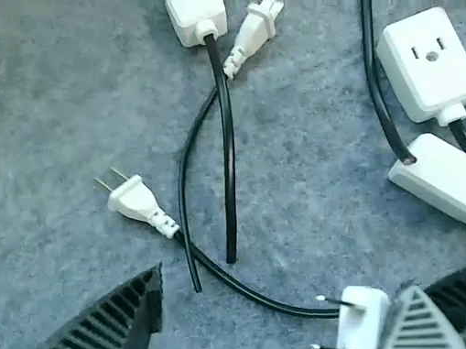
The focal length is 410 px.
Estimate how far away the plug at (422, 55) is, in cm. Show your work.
Real span ≈ 5.7 cm
Opposite edges: (405, 18), (453, 121)
Span in pixels = √((453 - 405)² + (121 - 18)²) = 114 px
Depth = focal length · real span / span in pixels = 410 · 5.7 / 114 = 20.5 cm
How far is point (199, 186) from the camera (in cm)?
22.9
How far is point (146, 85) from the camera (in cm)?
25.5
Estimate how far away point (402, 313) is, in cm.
10.0
